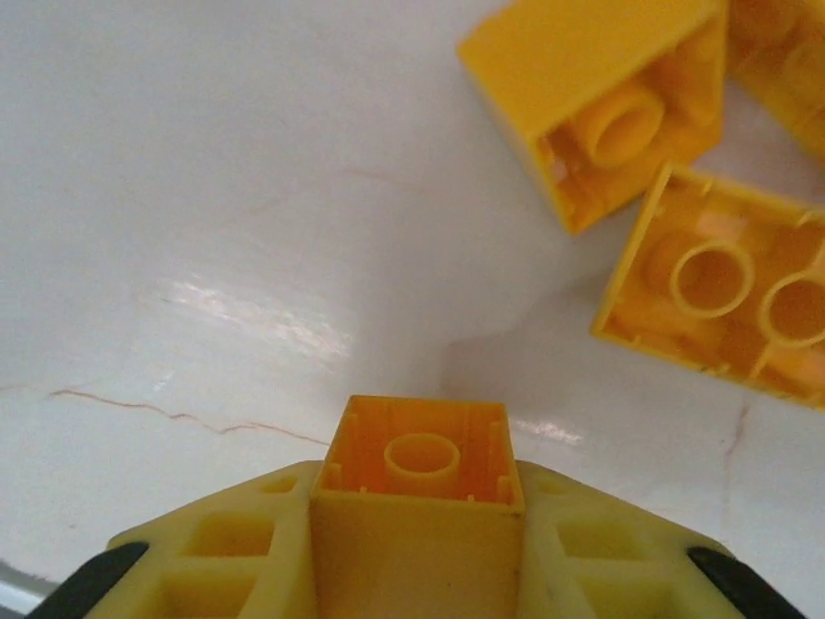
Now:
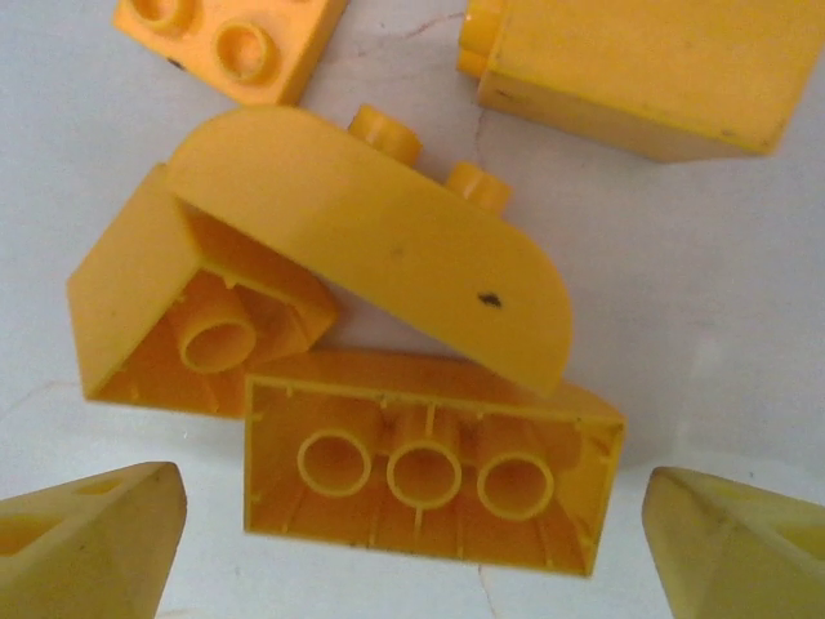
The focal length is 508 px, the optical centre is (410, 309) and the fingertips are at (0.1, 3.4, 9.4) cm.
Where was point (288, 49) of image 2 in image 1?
out of view
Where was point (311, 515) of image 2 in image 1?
[660, 333]
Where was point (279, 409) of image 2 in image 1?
[680, 208]
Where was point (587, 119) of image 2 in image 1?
out of view
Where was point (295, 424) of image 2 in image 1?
[688, 231]
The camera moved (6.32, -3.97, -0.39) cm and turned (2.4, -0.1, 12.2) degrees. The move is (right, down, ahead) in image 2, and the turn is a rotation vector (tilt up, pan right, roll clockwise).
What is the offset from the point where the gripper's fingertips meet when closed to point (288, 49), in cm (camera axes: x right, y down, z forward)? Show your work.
In image 1: out of view, so can't triangulate
Depth ≈ 8.5 cm
Right of the camera = (x - centre x) × depth / focal length = (288 - 410) × 8.5 / 508 = -2.0 cm
Down from the camera = (y - centre y) × depth / focal length = (49 - 309) × 8.5 / 508 = -4.4 cm
From the fingertips = (right, down, depth) - fingertips = (-2.0, -4.4, 8.5) - (0.1, 3.4, 9.4) = (-2.1, -7.8, -0.9) cm
Between the fingers? no
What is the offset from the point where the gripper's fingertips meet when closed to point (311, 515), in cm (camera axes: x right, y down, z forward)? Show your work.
In image 1: (660, 333)
Lens distortion: small
Corrected for the turn = (660, 333) rotated by (-2.4, 0.1, -12.2) degrees = (663, 301)
Shift in x = 663 - 311 = 352 px
Pixels from centre = 663 - 410 = 253 px
Depth = (focal length × move right - pixels from centre × move ahead) / shift = (508 × 6.32 - 253 × (-0.39)) / 352 = (3210.56 - (-98.67)) / 352 = 3309.23 / 352 = 9.4 cm
Right of the camera = (x - centre x) × depth / focal length = (311 - 410) × 9.4 / 508 = -1.8 cm
Down from the camera = (y - centre y) × depth / focal length = (515 - 309) × 9.4 / 508 = 3.8 cm
From the fingertips = (right, down, depth) - fingertips = (-1.8, 3.8, 9.4) - (0.1, 3.4, 9.4) = (-1.9, 0.4, 0.0) cm
Between the fingers? yes
